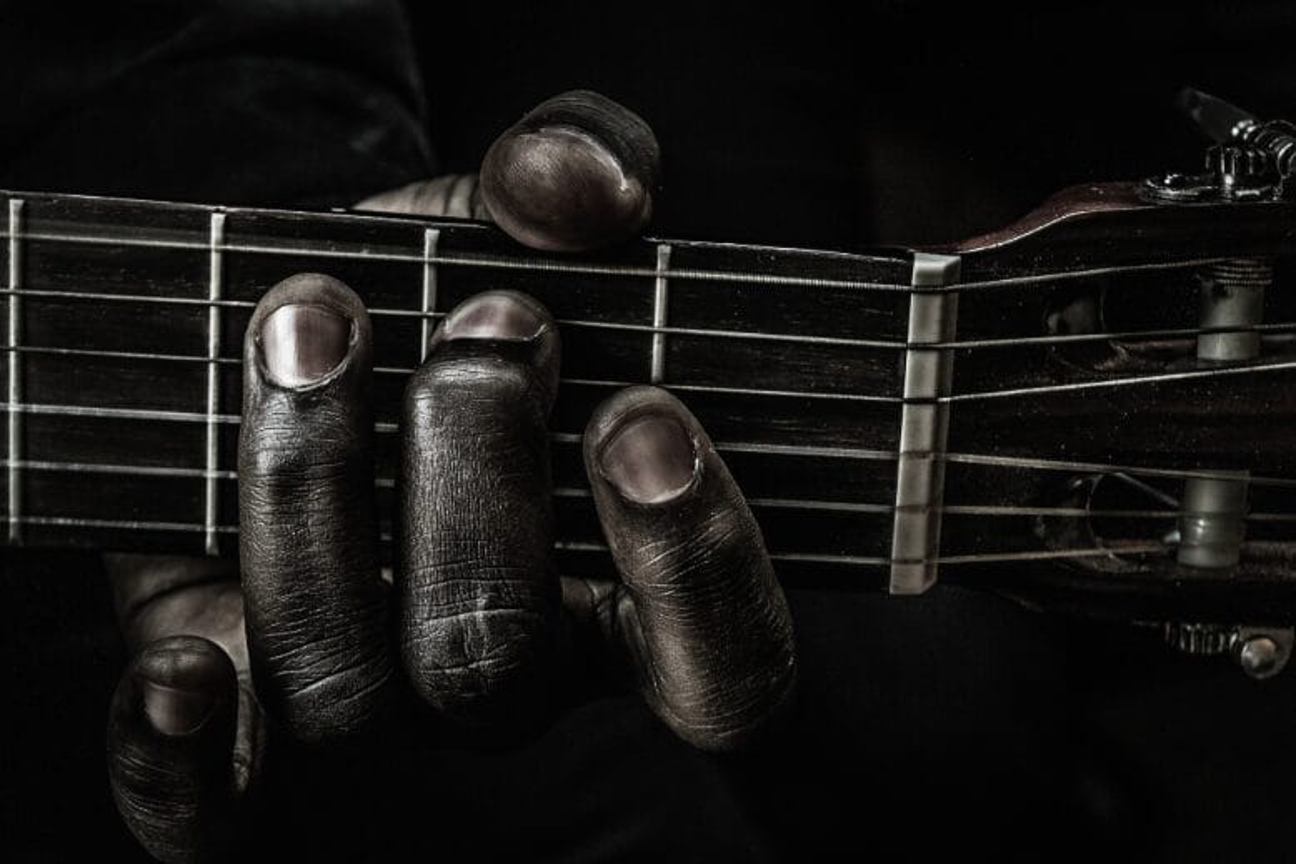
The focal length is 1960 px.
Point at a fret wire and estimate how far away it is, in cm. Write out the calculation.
Position in the image: (214, 378)
Opposite edges: (207, 551), (217, 212)
Size in the image = √((217 - 207)² + (551 - 212)²) = 339 px
Physical size ≈ 5.0 cm
Distance from the camera = focal length · physical size / size in the image = 1960 · 5.0 / 339 = 28.9 cm
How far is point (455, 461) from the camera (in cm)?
27.7
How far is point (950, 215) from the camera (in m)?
0.396
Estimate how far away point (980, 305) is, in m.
0.284
